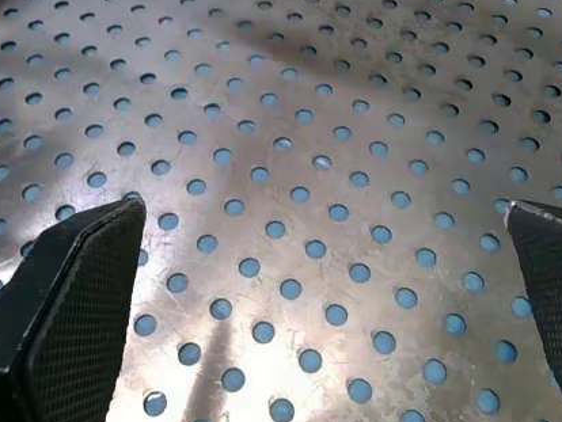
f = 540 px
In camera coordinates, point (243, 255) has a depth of 166mm.
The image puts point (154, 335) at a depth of 153mm.
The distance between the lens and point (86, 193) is 176mm.
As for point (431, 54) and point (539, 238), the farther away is point (431, 54).
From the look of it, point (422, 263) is 166mm from the camera.
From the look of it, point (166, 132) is 189mm from the camera.
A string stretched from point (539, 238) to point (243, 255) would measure 93mm.
